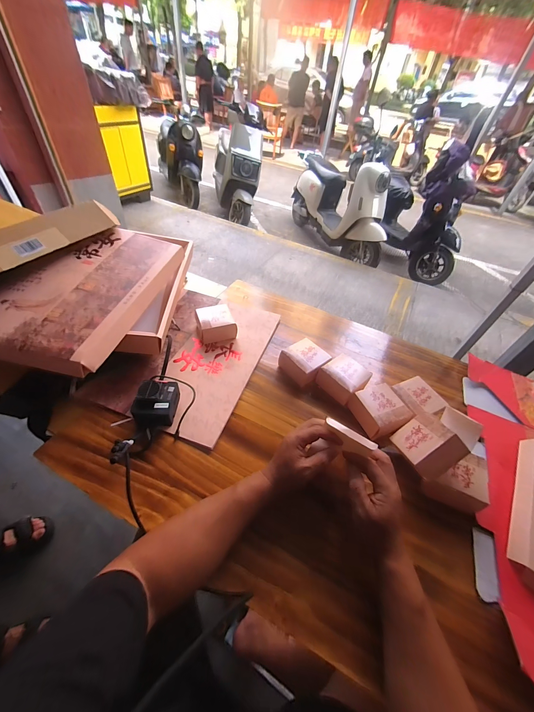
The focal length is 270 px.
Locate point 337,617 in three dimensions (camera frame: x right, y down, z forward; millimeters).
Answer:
(96, 358, 371)

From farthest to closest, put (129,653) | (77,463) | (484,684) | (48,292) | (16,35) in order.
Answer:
(16,35) → (48,292) → (77,463) → (484,684) → (129,653)

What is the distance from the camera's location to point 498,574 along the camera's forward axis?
41.5cm

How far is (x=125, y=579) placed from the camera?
1.034 ft

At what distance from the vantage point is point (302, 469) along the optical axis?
40.8 cm

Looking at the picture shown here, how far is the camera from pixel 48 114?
1.818m

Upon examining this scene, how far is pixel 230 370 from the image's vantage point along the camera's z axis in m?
0.650

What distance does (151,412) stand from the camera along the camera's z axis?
0.514 meters

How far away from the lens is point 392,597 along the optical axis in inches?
13.59

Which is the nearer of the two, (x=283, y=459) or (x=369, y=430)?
(x=283, y=459)

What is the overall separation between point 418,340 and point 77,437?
83.87 inches

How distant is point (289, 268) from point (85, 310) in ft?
7.775

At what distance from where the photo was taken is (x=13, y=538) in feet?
3.175

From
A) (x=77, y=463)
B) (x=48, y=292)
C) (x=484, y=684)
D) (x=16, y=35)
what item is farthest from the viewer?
(x=16, y=35)

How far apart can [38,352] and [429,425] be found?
71.3cm

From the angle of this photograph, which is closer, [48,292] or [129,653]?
[129,653]

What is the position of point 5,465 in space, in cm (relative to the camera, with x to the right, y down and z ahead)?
(-131.3, 54.8, 135.8)

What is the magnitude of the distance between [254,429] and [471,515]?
0.408 meters

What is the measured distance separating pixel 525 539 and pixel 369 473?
288 millimetres

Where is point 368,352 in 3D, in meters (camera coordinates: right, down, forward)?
(0.280, -0.011, 0.746)

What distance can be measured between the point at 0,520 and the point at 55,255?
1.102 m

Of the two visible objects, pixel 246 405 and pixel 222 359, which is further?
pixel 222 359

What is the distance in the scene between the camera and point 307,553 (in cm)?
42.3
